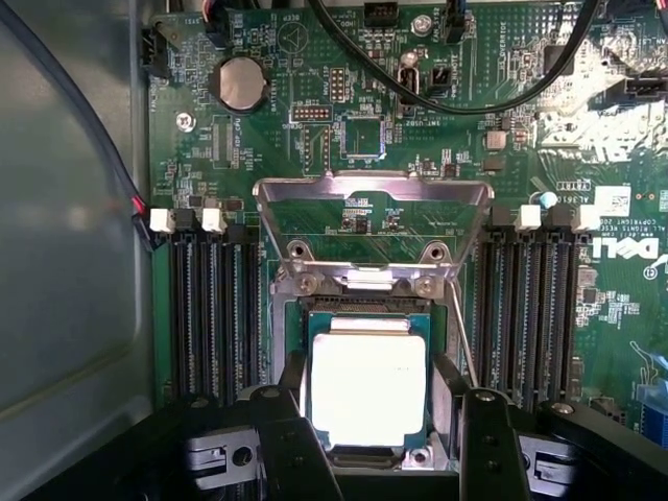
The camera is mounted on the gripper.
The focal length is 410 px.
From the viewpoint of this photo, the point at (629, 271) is 15.9 centimeters away.
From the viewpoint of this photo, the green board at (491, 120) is 16.0 centimeters away.
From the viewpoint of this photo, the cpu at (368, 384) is 14.6 centimeters away.
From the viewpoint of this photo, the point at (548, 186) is 16.0 centimeters away.
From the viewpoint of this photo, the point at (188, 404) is 10.5 centimeters away.
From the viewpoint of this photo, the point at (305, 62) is 16.4 centimeters away.
